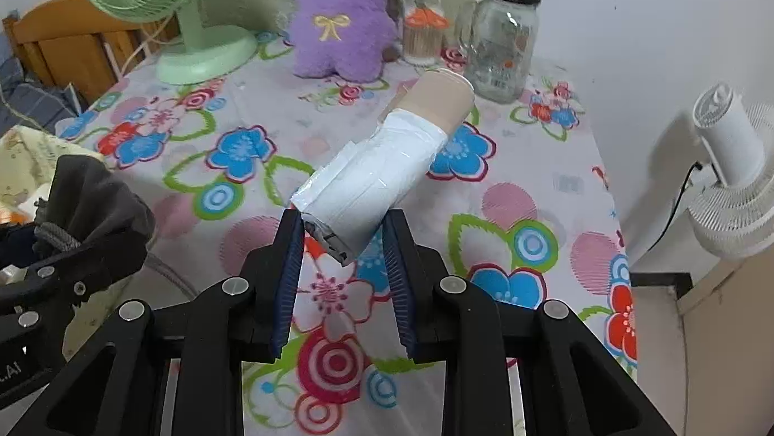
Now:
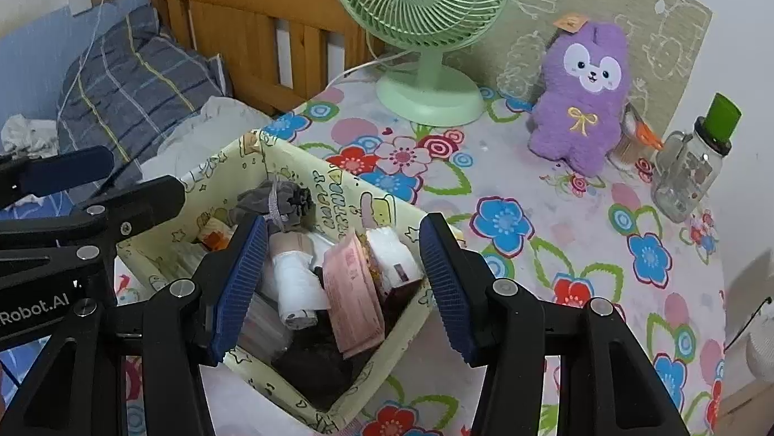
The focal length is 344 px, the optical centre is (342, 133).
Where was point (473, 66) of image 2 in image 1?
[252, 17]
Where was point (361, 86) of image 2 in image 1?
[146, 69]
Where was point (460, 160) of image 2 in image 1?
[213, 105]
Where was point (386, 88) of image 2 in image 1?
[160, 63]
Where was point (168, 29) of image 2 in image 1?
[31, 73]
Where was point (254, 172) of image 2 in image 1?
[23, 160]
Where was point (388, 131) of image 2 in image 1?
[155, 100]
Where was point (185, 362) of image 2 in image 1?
on the gripper
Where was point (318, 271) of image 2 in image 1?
hidden
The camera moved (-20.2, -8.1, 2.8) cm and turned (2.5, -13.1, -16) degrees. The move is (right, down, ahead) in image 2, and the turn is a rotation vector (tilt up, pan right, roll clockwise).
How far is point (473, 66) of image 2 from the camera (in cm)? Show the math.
In image 1: (252, 17)
Lens distortion: too large to triangulate
Depth by eye ≈ 57.3 cm
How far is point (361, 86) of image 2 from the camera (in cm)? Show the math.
In image 1: (146, 69)
Lens distortion: too large to triangulate
Depth by eye ≈ 55.2 cm
